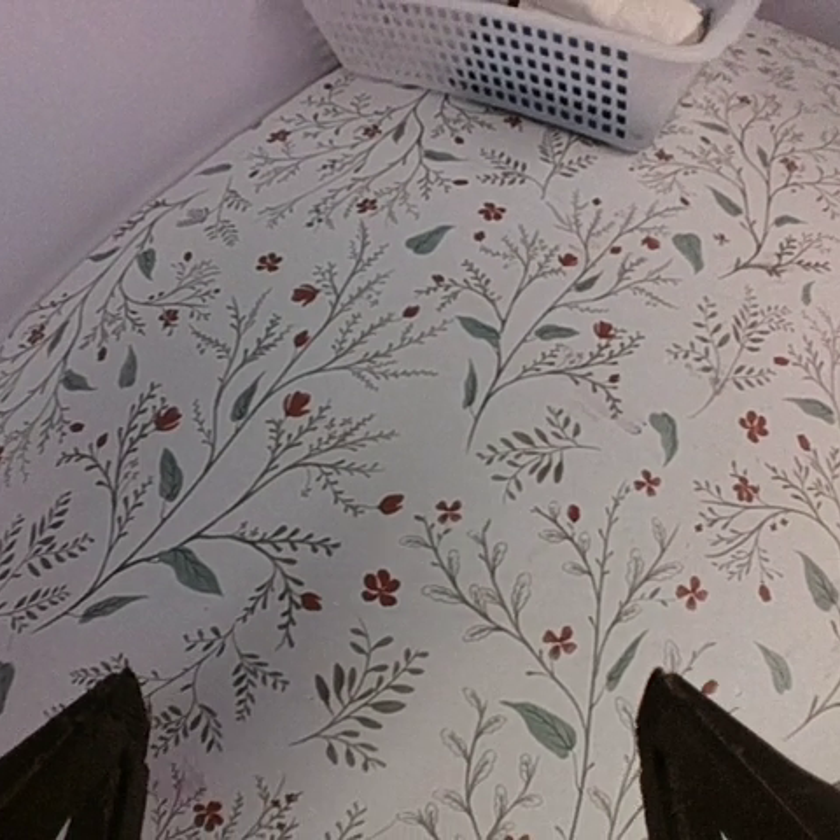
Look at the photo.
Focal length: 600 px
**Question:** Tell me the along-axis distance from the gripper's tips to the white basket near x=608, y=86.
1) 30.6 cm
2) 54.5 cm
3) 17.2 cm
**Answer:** 1) 30.6 cm

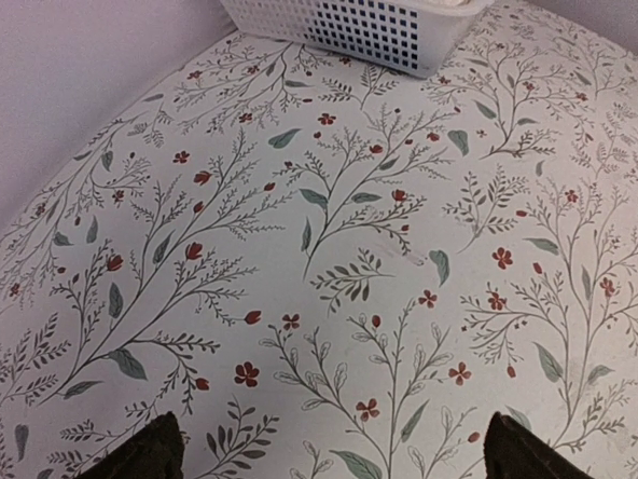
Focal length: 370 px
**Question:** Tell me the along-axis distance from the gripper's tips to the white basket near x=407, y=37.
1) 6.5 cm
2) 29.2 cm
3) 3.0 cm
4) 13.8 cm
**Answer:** 2) 29.2 cm

